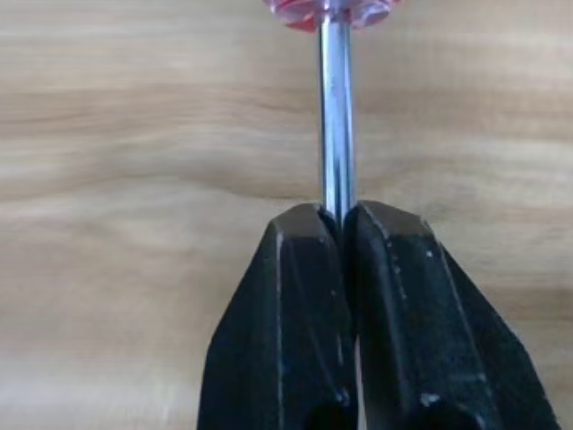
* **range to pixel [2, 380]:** 0.149 m.
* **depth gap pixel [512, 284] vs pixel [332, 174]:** 0.054 m.
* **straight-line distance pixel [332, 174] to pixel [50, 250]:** 0.085 m.
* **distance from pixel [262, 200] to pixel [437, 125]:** 0.047 m.
